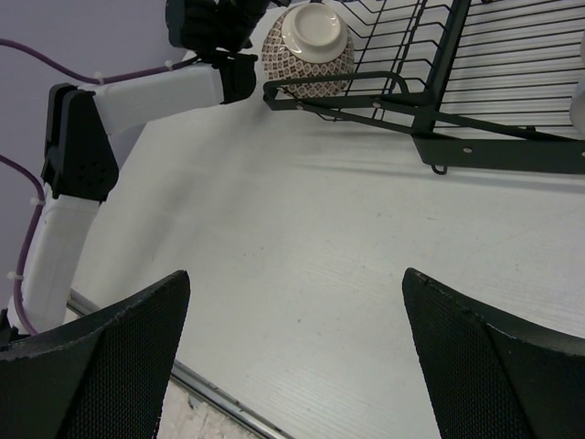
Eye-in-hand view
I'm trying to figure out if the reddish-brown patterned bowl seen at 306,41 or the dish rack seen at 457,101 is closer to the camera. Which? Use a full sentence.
Comparing the reddish-brown patterned bowl seen at 306,41 and the dish rack seen at 457,101, the smaller distance from the camera belongs to the reddish-brown patterned bowl.
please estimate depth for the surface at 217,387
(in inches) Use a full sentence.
In camera coordinates, the surface at 217,387 has a depth of 17.7 in.
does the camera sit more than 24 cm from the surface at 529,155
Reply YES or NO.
YES
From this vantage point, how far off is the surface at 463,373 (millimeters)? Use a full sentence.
The surface at 463,373 lies at roughly 94 mm from the camera.
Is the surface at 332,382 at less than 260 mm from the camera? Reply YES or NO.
NO
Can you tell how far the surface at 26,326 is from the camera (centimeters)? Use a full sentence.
The distance between the lens and the surface at 26,326 is 45.9 cm.
